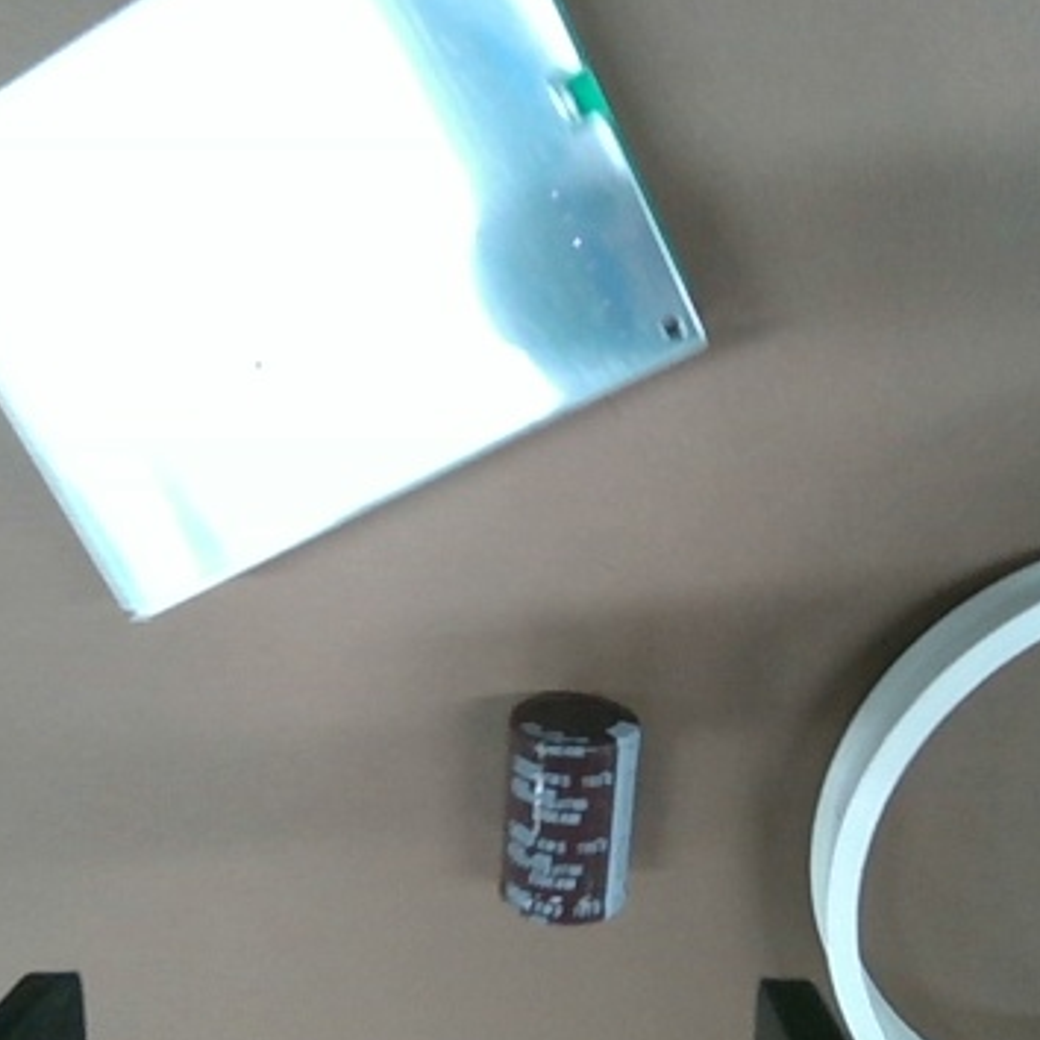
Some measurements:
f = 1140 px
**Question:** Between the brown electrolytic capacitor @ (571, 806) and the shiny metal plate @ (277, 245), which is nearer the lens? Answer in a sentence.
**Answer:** Looking at the shiny metal plate @ (277, 245) and the brown electrolytic capacitor @ (571, 806), what sits nearer the lens is the shiny metal plate.

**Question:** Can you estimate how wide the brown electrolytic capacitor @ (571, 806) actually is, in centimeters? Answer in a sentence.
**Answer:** The brown electrolytic capacitor @ (571, 806) is approximately 2.8 centimeters in width.

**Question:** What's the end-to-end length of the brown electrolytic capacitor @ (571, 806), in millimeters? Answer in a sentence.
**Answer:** Along its longest axis, the brown electrolytic capacitor @ (571, 806) measures 53 millimeters.

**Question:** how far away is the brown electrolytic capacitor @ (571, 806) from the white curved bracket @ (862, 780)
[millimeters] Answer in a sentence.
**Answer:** A string stretched from the white curved bracket @ (862, 780) to the brown electrolytic capacitor @ (571, 806) would measure 63 millimeters.

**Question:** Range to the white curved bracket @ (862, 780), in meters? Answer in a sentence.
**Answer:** The white curved bracket @ (862, 780) lies at roughly 0.244 meters from the camera.

